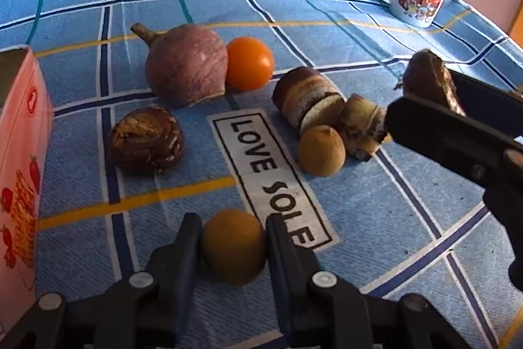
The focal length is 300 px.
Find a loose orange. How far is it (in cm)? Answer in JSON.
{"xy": [249, 63], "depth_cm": 18.3}
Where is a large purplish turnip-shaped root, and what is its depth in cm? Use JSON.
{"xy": [186, 65], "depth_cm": 15.1}
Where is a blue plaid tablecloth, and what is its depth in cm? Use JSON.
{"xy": [391, 214], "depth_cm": 14.5}
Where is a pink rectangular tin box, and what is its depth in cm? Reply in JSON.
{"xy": [21, 154], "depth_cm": 11.3}
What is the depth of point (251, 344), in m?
0.097
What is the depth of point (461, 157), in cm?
7.1
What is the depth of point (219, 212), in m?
0.111
